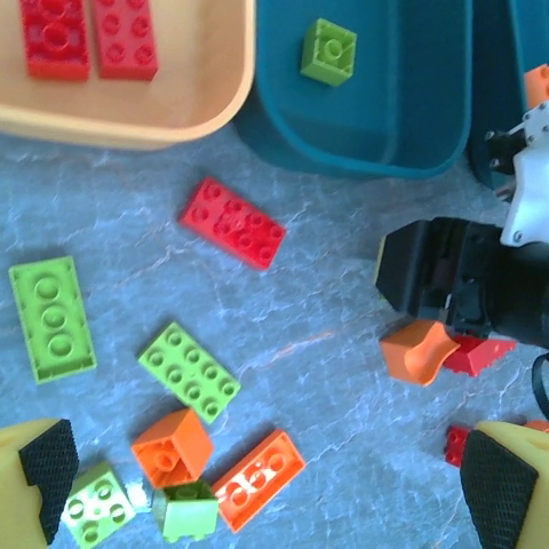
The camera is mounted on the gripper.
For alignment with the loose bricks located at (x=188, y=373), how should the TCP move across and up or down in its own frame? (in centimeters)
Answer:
Left: 5.0 centimeters, down: 10.3 centimeters
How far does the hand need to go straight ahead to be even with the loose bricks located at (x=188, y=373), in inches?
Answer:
6.1 inches
